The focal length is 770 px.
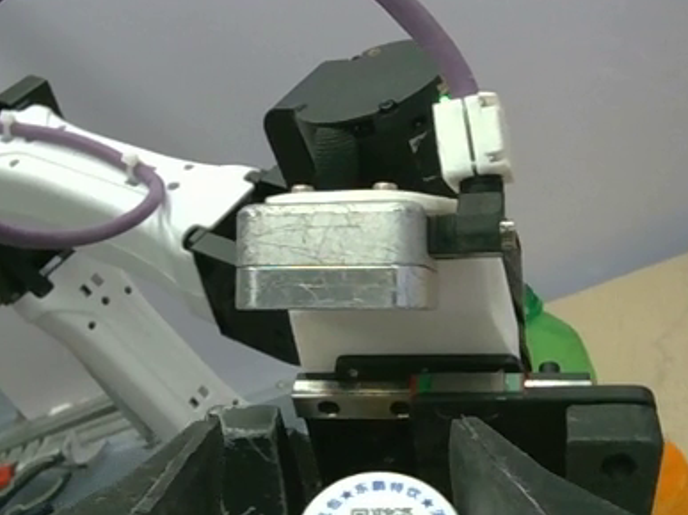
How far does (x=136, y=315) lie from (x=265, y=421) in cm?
34.0

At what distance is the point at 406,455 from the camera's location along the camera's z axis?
223mm

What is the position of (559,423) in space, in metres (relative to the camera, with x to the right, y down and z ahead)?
(0.054, 0.042, 0.195)

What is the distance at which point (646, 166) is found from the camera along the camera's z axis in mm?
739

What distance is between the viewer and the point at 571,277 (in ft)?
2.650

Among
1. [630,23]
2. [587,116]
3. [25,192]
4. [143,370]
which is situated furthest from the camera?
[587,116]

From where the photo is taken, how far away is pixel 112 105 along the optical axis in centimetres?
75.1

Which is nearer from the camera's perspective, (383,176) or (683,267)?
(383,176)

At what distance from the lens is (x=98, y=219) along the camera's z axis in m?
0.382

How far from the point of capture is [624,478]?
0.607 feet

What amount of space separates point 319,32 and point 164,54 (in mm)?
147

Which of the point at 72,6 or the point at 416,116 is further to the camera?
the point at 72,6

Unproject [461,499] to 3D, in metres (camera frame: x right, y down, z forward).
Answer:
(0.019, 0.040, 0.128)

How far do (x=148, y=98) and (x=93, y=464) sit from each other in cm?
46.7

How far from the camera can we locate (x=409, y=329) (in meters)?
0.205

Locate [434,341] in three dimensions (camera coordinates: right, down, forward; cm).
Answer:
(2.4, 2.2, 20.6)

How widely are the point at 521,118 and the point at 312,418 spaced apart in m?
0.561

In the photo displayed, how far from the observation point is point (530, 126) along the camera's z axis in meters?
0.728

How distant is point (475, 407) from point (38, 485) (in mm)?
876

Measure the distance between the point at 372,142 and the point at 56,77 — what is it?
1.943 ft

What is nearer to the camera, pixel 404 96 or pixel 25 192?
pixel 404 96

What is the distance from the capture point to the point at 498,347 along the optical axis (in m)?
0.205

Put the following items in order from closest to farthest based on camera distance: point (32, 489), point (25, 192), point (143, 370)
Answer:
1. point (25, 192)
2. point (143, 370)
3. point (32, 489)
